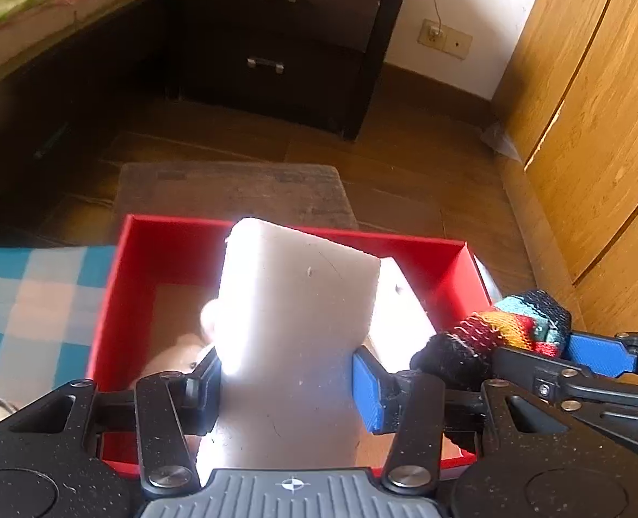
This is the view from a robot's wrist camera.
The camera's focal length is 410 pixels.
The camera's distance to the white foam block at (x=299, y=309) comes out to 126 mm.
From the white foam block at (x=299, y=309) to the checked cloth at (x=5, y=298) it is 293 mm.
The checked cloth at (x=5, y=298) lies at roughly 267 mm from the camera.
The z-distance from the camera to the surface at (x=513, y=478) is 57 mm.
